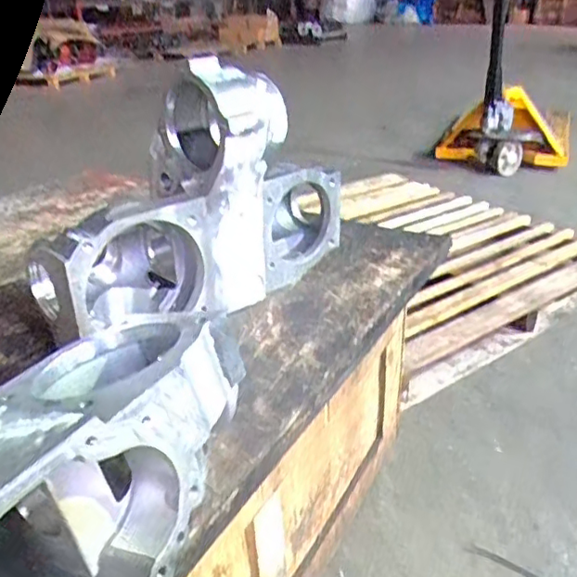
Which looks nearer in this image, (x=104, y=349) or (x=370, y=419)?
(x=104, y=349)

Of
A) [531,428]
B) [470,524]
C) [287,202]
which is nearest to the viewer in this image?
[287,202]

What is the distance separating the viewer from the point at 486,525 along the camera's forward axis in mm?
1192

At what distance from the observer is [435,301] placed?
6.015 feet

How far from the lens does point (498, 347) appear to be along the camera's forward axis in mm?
1797

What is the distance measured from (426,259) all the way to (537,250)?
53.75 inches

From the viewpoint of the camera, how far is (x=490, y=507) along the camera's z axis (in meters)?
1.24

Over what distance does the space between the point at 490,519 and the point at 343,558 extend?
0.33 meters

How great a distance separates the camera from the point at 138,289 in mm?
830

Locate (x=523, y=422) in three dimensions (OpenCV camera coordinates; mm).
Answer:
(586, 334, 1485)

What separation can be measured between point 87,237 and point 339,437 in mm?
636

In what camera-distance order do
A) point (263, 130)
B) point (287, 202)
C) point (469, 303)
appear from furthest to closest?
point (469, 303) > point (287, 202) > point (263, 130)

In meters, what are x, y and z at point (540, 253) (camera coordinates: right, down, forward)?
(0.938, -0.129, 2.218)

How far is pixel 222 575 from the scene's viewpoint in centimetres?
77.9

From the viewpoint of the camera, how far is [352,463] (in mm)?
1190

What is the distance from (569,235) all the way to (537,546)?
153.8 cm

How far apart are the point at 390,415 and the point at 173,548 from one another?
3.243ft

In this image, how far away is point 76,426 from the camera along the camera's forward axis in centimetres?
37.0

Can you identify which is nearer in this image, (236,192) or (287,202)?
(236,192)

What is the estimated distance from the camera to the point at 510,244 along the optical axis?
7.697ft

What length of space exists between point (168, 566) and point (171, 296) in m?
0.45

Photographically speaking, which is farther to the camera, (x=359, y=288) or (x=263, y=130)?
(x=359, y=288)

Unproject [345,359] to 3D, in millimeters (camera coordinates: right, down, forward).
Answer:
(74, 92, 770)
